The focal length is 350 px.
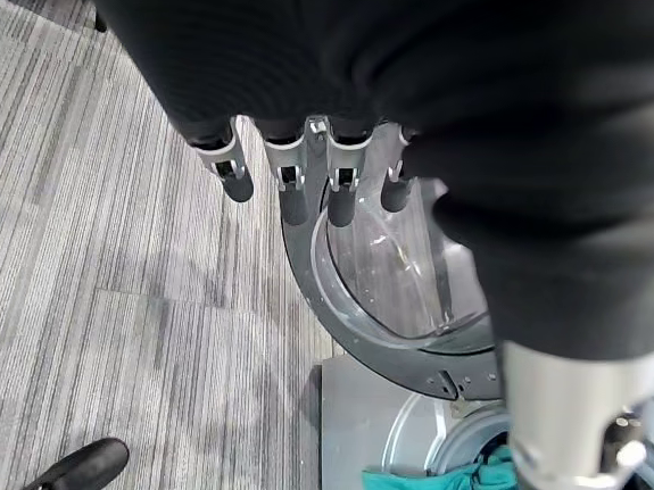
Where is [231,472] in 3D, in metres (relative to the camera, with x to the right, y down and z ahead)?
(-0.167, 0.397, 0.591)

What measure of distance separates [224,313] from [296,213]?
1.859 feet

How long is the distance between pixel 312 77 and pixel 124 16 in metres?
0.031

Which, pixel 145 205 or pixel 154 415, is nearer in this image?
pixel 154 415

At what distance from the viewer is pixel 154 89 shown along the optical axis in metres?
0.079

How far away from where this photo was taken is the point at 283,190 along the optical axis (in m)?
0.170

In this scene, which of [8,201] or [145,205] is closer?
[8,201]

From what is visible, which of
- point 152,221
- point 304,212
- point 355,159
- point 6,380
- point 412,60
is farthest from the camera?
point 152,221

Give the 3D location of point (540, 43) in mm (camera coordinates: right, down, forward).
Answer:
(25, -23, 43)

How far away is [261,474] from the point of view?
620 mm

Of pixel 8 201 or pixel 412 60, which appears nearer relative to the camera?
pixel 412 60

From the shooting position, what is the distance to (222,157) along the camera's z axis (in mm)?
138

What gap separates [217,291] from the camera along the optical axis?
0.706m

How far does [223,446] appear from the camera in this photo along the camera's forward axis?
1.964 feet

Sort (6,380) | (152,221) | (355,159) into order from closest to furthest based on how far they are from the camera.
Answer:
(355,159) < (6,380) < (152,221)

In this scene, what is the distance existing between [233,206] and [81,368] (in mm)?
430

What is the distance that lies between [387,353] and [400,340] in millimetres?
77

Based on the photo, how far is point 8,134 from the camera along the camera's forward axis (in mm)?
584

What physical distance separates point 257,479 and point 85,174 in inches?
24.69

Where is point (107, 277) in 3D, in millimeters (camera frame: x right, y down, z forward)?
(-369, 56, 589)

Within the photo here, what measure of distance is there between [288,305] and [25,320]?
18.16 inches

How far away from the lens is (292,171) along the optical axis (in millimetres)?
149

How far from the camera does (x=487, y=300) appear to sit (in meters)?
0.066
